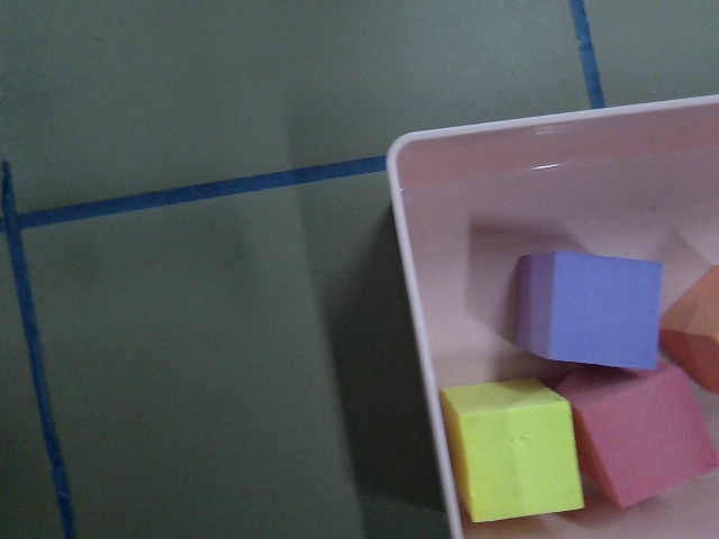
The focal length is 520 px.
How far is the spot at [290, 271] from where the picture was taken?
36.8 centimetres
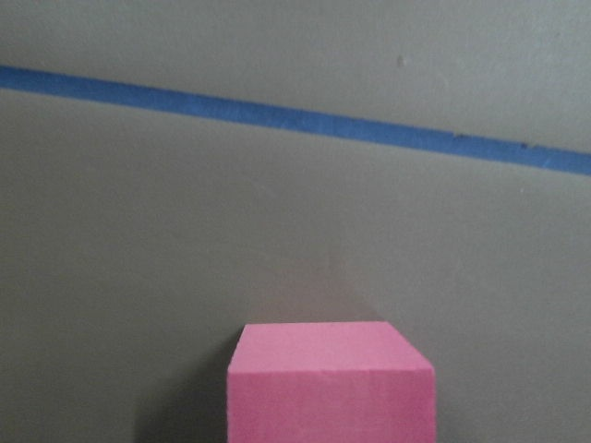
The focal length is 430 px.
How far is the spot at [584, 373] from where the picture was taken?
18.9 centimetres
